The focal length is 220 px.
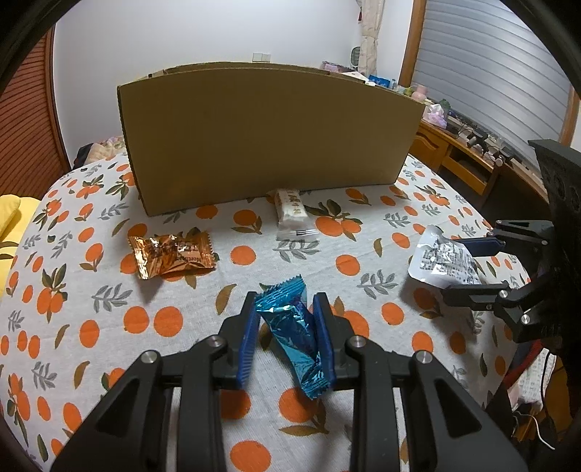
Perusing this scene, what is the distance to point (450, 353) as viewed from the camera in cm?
12.1

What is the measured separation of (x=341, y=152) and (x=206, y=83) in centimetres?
14.4

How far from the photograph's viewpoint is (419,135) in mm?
1120

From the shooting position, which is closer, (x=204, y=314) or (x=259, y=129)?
(x=204, y=314)

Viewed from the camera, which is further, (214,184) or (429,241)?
(214,184)

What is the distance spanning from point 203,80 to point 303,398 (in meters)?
0.205

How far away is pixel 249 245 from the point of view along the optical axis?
0.563ft

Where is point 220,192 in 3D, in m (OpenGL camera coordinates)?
(-0.062, 0.044, -0.193)

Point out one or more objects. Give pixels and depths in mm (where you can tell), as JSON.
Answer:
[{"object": "orange-print tablecloth", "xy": [90, 326]}, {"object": "blue foil snack", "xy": [290, 334], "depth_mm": 107}, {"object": "cardboard box", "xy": [268, 134], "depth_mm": 166}, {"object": "orange-gold candy wrapper", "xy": [171, 254], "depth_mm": 137}, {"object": "white wrapped bar", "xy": [292, 213], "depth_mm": 182}]

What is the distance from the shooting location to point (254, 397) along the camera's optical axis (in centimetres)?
9.7

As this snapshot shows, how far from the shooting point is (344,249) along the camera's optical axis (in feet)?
0.595

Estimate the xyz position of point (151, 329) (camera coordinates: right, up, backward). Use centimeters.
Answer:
(-8.6, -5.5, -11.2)

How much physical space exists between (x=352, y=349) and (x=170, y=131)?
0.172 m

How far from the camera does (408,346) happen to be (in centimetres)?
12.6

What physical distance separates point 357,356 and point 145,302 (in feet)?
0.434

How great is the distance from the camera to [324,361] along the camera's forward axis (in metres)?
0.079

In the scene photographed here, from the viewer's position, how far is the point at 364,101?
0.168 m

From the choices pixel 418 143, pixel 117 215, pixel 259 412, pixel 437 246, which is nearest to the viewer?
pixel 259 412
